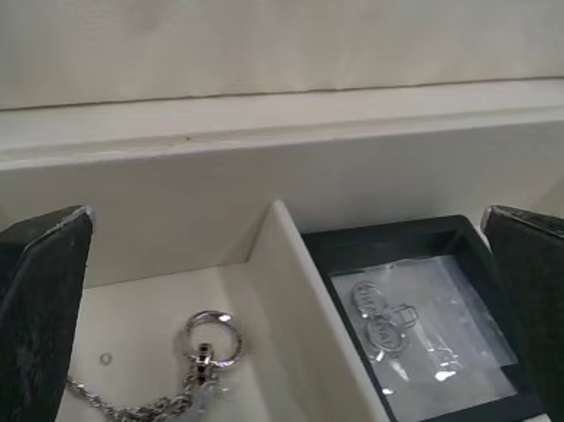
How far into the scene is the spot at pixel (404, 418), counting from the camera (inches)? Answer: Roughly 6.3 in.
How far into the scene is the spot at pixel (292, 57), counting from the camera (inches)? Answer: Roughly 6.3 in.
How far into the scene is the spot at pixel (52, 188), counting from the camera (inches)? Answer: Roughly 5.1 in.
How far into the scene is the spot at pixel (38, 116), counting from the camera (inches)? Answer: Roughly 5.3 in.
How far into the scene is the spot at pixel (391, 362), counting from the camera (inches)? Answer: Roughly 6.7 in.
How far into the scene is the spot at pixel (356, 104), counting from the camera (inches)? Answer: Roughly 6.8 in.
